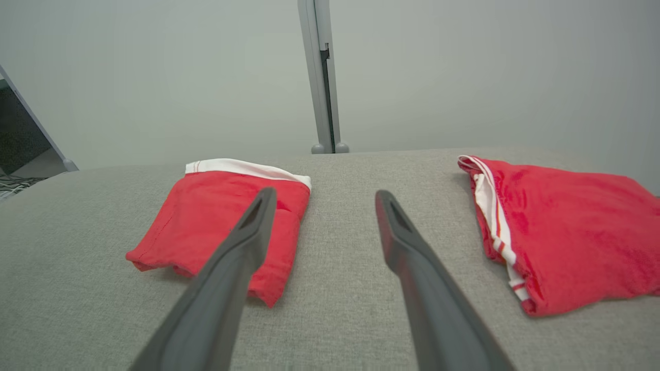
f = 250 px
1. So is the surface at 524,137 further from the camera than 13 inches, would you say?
yes
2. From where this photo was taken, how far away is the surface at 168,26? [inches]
23.8
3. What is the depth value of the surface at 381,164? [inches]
15.2
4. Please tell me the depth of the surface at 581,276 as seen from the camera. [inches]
7.1
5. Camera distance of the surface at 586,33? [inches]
19.4
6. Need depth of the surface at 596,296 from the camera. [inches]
6.9
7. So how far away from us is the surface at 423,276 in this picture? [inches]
2.8
